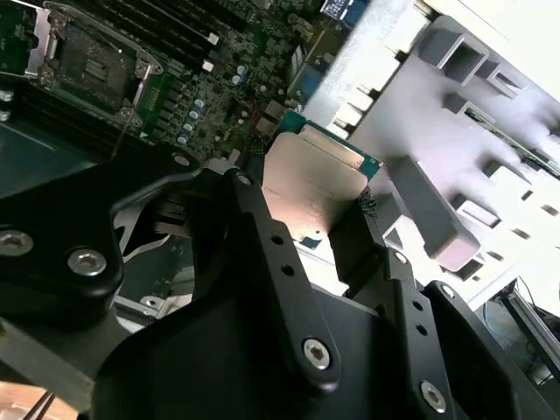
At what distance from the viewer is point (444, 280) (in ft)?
1.49

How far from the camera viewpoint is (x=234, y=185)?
0.350 ft

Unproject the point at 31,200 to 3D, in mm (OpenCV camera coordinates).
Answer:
(-50, -2, 69)

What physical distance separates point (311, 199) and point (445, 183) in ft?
0.92

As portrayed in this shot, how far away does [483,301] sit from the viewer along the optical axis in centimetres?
47.5

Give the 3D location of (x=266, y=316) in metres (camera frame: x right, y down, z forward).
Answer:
(-0.002, 0.021, 0.068)

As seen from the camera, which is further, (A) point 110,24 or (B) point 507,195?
(B) point 507,195

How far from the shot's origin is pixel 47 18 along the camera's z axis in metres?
0.28

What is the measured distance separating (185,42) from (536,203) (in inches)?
16.17

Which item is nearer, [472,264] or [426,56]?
[426,56]

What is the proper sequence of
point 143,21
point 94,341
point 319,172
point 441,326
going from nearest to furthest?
point 94,341 < point 441,326 < point 319,172 < point 143,21

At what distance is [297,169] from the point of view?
142mm

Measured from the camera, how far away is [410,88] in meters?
0.32

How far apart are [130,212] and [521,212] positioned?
0.45 m

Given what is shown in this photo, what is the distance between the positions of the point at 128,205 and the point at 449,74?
0.31m

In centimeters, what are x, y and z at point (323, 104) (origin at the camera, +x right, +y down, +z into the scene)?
(2.2, -5.1, 17.0)

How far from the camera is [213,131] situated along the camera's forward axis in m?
0.33

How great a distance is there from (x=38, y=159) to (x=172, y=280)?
0.613 feet

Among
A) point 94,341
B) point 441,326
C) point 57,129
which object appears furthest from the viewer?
point 57,129

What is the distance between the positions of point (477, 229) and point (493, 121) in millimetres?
144

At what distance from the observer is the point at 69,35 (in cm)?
28.8

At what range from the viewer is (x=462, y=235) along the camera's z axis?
24.1cm

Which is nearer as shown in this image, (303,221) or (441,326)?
(441,326)
